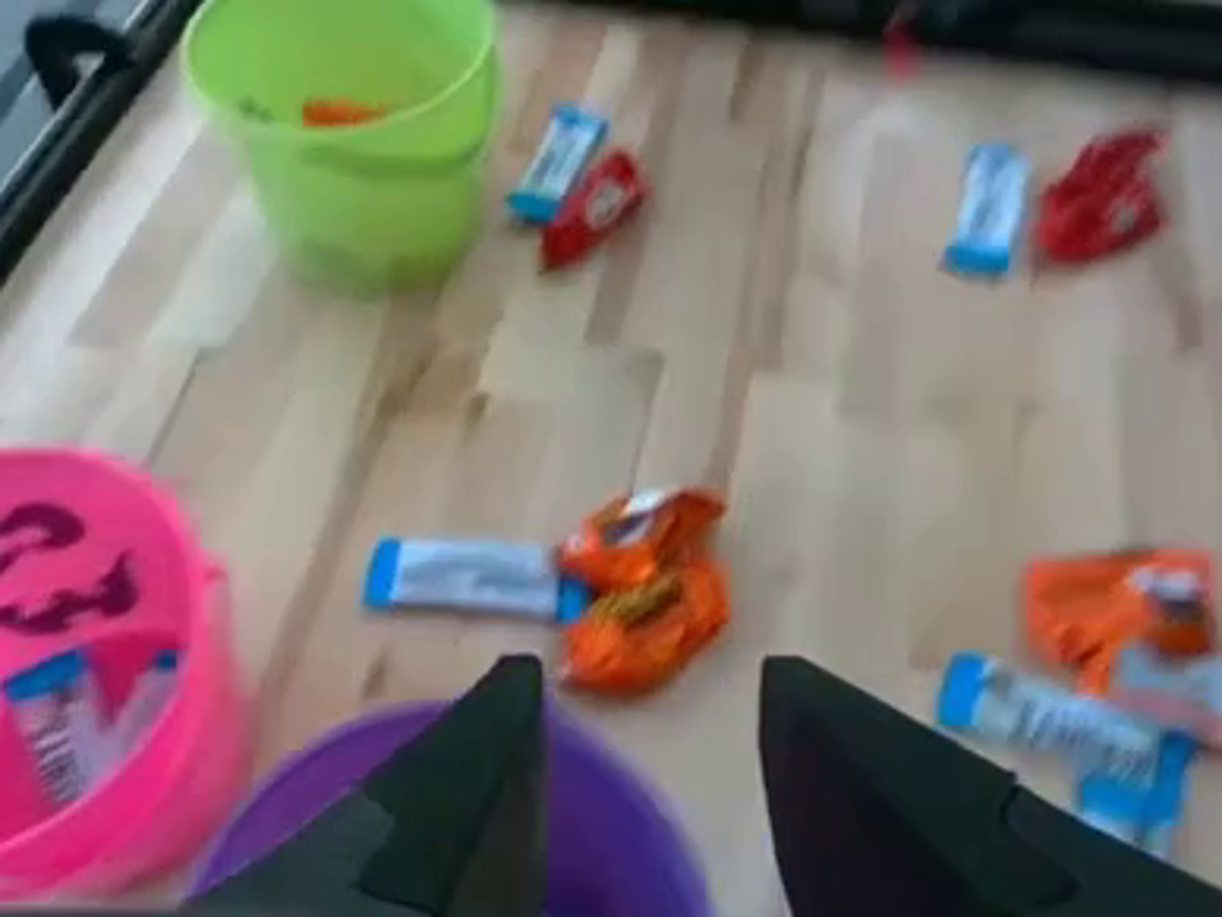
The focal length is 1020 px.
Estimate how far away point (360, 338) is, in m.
0.526
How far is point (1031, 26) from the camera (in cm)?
62.7
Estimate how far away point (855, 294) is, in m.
0.538
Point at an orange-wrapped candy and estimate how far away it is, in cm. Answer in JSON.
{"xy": [634, 556], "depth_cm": 42.7}
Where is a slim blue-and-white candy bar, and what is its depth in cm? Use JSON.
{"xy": [577, 130], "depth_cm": 59.3}
